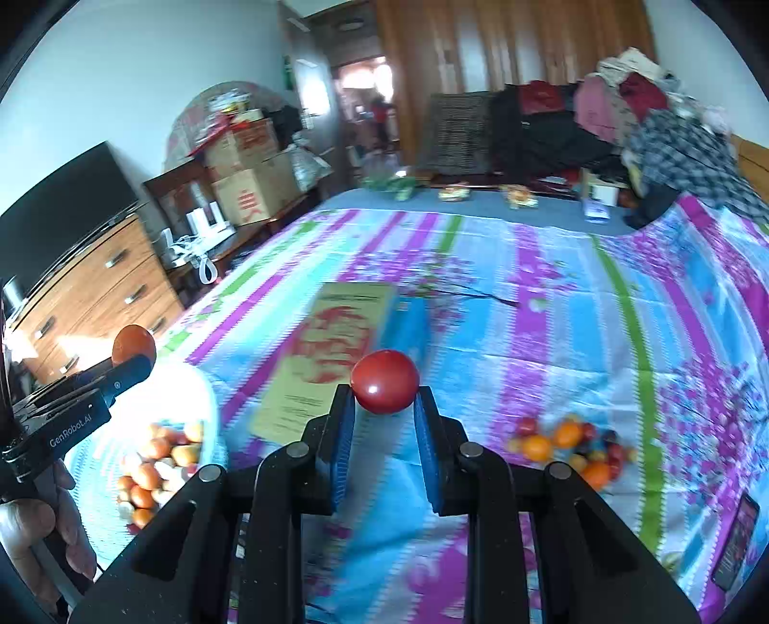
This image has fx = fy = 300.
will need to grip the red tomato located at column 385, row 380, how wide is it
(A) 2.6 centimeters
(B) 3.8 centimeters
A
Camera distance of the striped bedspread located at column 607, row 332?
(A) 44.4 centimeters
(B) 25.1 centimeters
A
